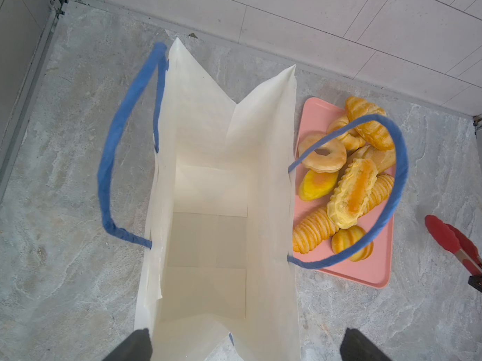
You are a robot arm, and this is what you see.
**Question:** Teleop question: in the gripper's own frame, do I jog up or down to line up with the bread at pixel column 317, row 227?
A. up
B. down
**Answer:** B

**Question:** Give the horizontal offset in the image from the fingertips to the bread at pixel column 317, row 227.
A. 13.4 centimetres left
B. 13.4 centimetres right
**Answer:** B

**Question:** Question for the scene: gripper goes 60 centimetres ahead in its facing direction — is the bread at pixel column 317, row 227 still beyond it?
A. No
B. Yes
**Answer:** A

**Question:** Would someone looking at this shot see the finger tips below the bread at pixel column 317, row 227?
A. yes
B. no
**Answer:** A

